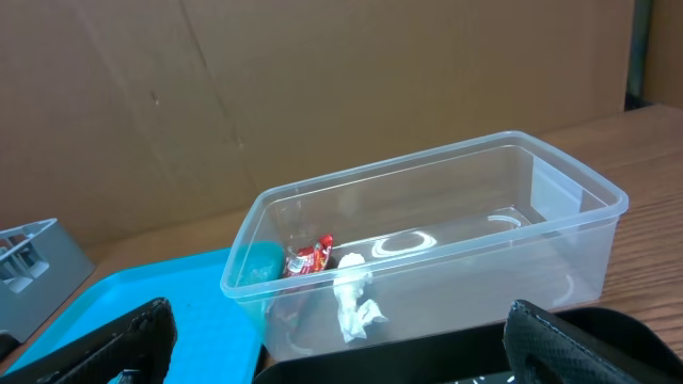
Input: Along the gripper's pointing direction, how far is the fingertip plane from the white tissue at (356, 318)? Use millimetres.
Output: 147
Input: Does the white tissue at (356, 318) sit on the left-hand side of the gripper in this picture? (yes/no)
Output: No
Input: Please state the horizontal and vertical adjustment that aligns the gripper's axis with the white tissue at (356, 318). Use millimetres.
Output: 15 to the right and 147 down
